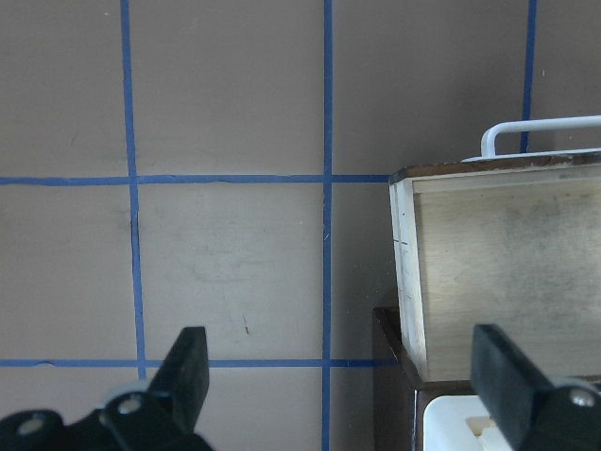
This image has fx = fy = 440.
Query: Distance of point <139, 349> from the lens in cm? Just the number.
Result: 56.9
Query: How far is point <468, 86> from where the picture was taken in cm? Just the number.
Result: 52.4
Query: Guess how far point <64, 194> is from the lens. [cm] Just the number.
Result: 54.6
Query: Point <39, 25>: less than 27 cm from camera?
Result: No
Query: is point <467, 137> closer than 120 cm to the camera
Result: Yes
Query: Find the distance between point <39, 25> and point <139, 349>. [cm] Just the number.
Result: 41.0
Query: Quick one: depth of point <16, 94> in cm? Just the number.
Result: 53.2
Query: For the log: distance between point <64, 194> and point <467, 137> in cm? Just the number.
Result: 49.6
